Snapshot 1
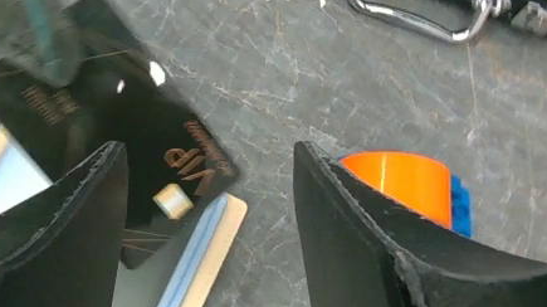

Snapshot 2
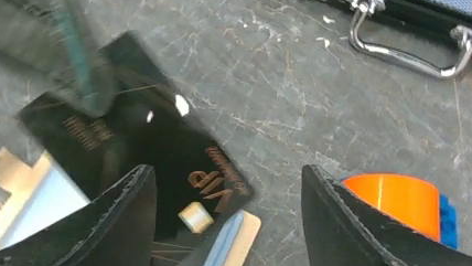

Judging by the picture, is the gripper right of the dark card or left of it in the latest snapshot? Right.
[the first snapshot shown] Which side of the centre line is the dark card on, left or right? Left.
